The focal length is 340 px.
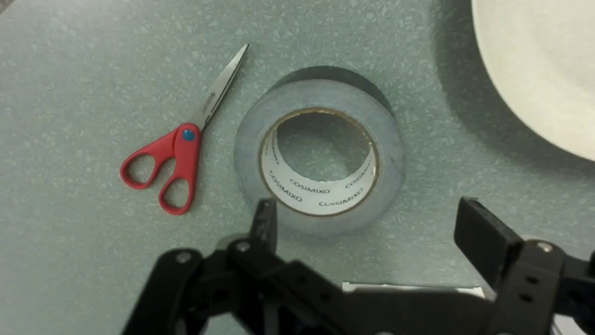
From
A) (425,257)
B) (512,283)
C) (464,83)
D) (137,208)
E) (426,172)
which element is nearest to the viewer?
(512,283)

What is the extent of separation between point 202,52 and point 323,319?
0.232 meters

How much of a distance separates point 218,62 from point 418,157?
0.172 meters

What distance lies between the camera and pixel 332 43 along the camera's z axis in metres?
0.243

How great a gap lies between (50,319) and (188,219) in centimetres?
26.7

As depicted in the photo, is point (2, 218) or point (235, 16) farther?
point (2, 218)

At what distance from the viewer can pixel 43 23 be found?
26.7cm

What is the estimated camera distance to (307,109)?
0.212 metres

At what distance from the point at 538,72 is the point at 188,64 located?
0.807ft

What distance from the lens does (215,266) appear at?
0.113m

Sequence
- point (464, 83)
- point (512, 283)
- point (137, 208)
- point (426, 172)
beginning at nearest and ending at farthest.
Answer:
point (512, 283) → point (464, 83) → point (426, 172) → point (137, 208)

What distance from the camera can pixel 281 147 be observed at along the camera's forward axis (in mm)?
284

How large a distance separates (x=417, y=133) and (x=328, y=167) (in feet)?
0.244

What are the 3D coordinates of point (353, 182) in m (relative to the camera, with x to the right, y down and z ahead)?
(0.043, 0.011, 0.269)

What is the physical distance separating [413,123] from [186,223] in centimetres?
22.8

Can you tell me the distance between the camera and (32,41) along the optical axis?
275mm

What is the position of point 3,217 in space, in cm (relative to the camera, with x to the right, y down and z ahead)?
(-31.4, 5.2, 36.4)

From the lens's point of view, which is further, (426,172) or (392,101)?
(426,172)

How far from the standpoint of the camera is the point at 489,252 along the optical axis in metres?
0.132

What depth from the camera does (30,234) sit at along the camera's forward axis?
0.370m

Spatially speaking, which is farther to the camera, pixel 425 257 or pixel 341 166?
pixel 425 257

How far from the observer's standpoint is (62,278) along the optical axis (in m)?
0.393

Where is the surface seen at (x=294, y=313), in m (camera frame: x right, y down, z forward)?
(-0.001, 0.036, 0.085)
